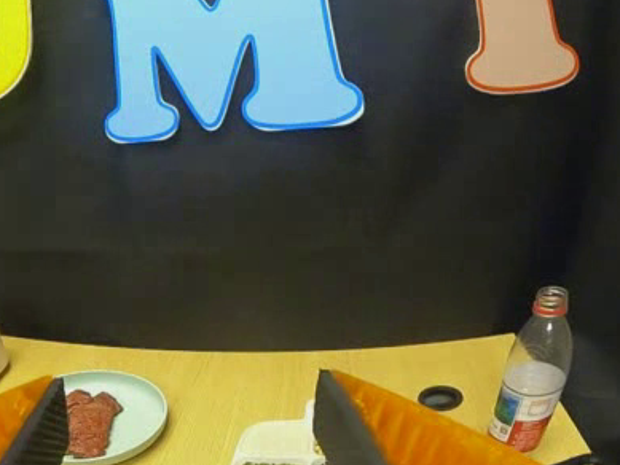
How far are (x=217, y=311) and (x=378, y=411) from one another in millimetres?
599

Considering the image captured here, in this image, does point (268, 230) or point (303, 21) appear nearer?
point (303, 21)

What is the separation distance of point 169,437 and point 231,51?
52.9 cm

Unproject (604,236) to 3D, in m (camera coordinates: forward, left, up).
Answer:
(0.628, -0.414, -0.021)

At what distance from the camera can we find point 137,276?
70.2 cm

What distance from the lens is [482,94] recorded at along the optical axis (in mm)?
579

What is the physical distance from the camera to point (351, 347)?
0.712 meters

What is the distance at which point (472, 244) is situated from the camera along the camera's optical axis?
0.648m

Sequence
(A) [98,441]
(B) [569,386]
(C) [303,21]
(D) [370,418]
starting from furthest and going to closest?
(B) [569,386], (C) [303,21], (A) [98,441], (D) [370,418]

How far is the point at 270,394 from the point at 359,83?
1.460 ft

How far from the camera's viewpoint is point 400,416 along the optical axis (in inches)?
5.04

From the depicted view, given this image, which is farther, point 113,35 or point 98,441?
point 113,35

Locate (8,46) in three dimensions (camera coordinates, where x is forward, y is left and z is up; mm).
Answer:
(610, 434, 306)

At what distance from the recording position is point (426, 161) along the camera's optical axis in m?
0.613

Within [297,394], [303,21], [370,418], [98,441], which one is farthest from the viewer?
[297,394]

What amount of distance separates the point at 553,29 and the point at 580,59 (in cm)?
5.6

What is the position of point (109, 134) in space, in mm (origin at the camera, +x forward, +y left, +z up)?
(639, 268, 148)

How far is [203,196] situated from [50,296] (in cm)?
32.4

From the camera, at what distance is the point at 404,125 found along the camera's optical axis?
0.599 m

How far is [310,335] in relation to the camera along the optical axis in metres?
0.708

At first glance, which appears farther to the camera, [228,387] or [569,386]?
[569,386]

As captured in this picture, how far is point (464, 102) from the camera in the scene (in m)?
0.585

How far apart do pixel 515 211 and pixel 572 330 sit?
0.246 meters
